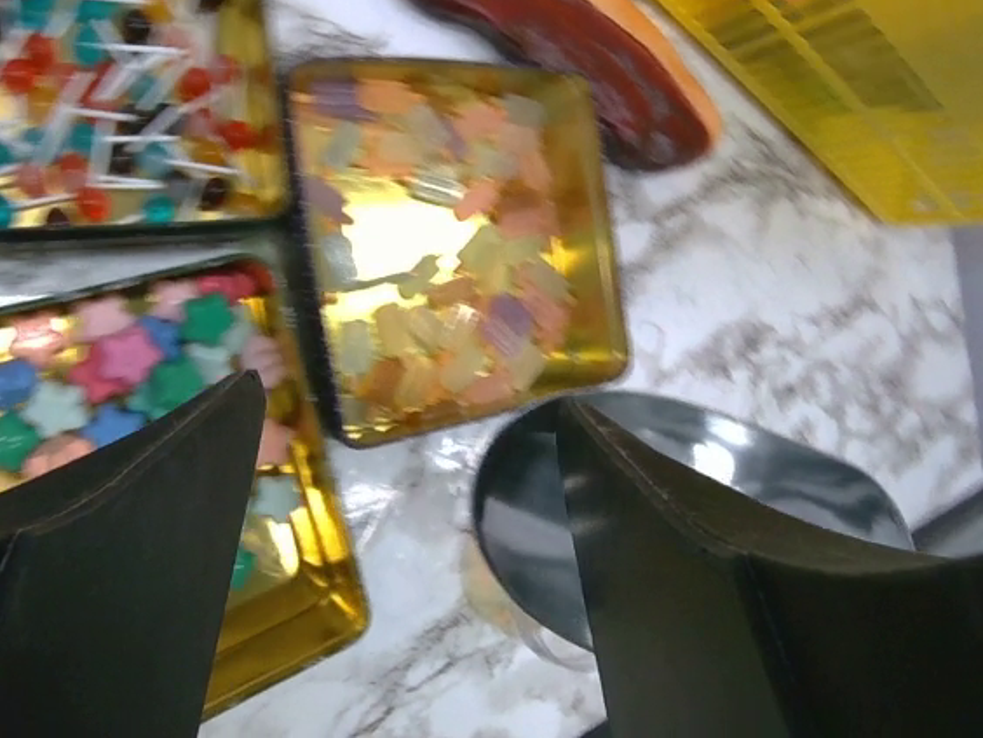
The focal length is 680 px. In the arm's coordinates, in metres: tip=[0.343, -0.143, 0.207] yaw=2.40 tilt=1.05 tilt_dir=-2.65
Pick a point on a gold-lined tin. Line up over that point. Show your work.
Gold-lined tin: at (396, 239)
Going straight down, the gripper lands at: (215, 400)
Offset right in the picture ≈ 0.090 m
Offset up in the picture ≈ 0.082 m
Picture right, in the arm's axes = (cos(yaw), sin(yaw)) = (cos(2.40), sin(2.40)) = (-0.737, 0.675)
Picture up, in the arm's axes = (-sin(yaw), cos(yaw)) = (-0.675, -0.737)
Move = offset right * picture right + offset up * picture up = 0.090 * (-0.737, 0.675) + 0.082 * (-0.675, -0.737) = (-0.122, 0.000) m
Goal = tip + move = (0.343, -0.143) + (-0.122, 0.000) = (0.221, -0.143) m
Distance to move = sqrt((-0.122)^2 + 0.000^2) = 0.122 m
Lined up before moving (within 0.02 m)? 0.122 >= 0.02, so no
